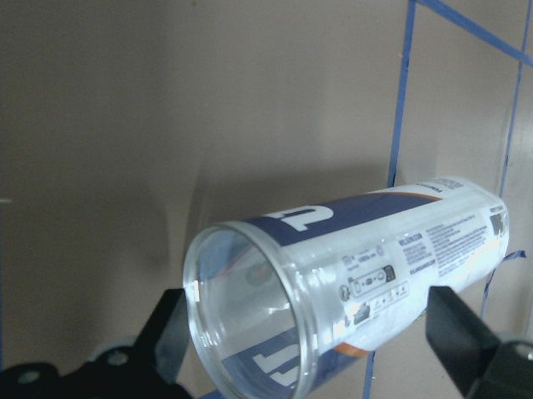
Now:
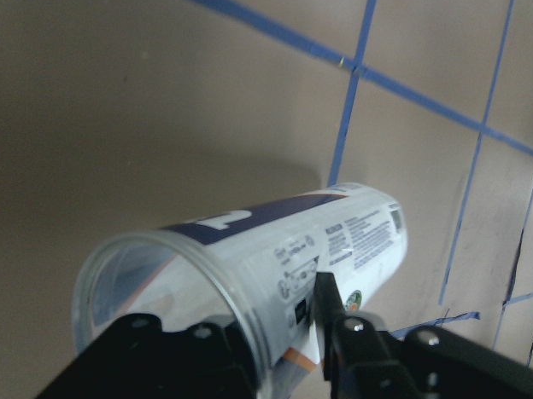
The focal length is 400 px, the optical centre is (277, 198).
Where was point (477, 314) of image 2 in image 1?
[522, 252]
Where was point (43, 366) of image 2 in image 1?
hidden
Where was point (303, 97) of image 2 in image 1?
[368, 24]
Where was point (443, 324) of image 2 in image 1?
[497, 267]
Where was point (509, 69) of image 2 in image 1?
out of view
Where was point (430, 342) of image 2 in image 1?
on the gripper
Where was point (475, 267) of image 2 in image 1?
[519, 204]
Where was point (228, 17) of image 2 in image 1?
out of view
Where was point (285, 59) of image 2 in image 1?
out of view
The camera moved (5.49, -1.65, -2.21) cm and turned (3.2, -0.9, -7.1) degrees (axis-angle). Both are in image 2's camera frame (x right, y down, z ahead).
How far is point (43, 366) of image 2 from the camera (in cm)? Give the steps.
In image 1: hidden, so can't triangulate
Estimated depth ≈ 20.0 cm
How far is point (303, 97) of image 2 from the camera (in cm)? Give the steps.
In image 1: (368, 24)
Lens distortion: small
With the camera's turn undone = (368, 24) rotated by (-3.2, 0.9, 7.1) degrees = (392, 62)
Disparity in x = 392 − 303 = 89 px
Pixels from centre = 392 − 277 = 115 px
Depth = (focal length × move right − pixels from centre × move ahead) / disparity = (400 × 5.49 − 115 × (-2.21)) / 89 = (2196 − (-254.15)) / 89 = 2450.15 / 89 = 27.5 cm
